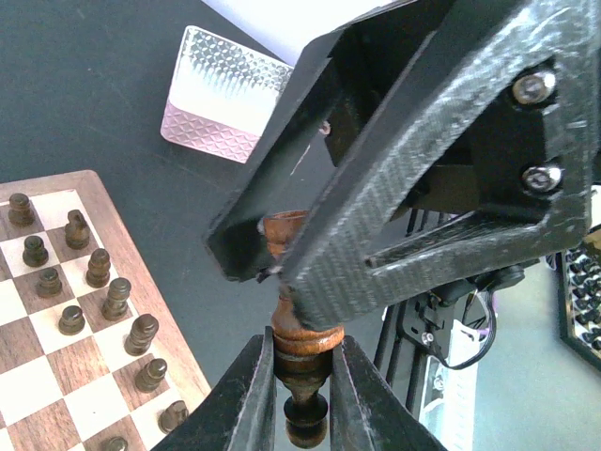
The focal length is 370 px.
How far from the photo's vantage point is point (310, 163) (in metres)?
0.519

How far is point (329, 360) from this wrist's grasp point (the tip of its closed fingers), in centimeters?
1.6

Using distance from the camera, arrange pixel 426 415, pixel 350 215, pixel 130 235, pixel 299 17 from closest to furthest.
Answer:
1. pixel 350 215
2. pixel 130 235
3. pixel 426 415
4. pixel 299 17

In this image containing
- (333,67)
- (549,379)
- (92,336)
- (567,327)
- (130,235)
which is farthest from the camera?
(567,327)

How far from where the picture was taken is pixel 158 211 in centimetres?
36.6

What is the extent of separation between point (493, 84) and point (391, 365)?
0.377 m

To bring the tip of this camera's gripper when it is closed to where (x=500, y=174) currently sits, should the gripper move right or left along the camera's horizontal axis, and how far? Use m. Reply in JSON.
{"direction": "right", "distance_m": 0.047}

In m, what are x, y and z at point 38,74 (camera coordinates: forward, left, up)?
(0.386, 0.280, 0.163)

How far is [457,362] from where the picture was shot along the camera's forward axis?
1.443 feet

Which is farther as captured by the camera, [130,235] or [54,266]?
[130,235]

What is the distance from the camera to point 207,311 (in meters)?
0.334

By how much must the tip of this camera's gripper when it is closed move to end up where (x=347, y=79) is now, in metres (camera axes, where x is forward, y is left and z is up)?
(0.017, -0.013, 0.079)

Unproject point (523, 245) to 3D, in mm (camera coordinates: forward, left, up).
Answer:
(85, -52, -4)

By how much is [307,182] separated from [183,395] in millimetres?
306

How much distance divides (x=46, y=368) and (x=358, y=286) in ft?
0.841

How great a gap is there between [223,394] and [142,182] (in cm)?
35.6

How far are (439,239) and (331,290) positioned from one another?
0.099 ft

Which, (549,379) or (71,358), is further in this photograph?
(549,379)

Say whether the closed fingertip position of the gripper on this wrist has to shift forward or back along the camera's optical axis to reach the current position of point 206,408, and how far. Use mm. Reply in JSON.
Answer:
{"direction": "back", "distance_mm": 39}

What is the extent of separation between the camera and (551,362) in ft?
1.742

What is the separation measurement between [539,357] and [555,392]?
47 millimetres

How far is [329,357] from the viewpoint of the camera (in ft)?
0.268

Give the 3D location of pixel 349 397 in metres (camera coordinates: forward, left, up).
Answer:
(0.062, -0.008, -0.029)

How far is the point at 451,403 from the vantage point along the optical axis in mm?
401

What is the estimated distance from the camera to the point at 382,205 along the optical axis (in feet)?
0.223

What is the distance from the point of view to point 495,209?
9.3cm

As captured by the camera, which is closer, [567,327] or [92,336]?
[92,336]
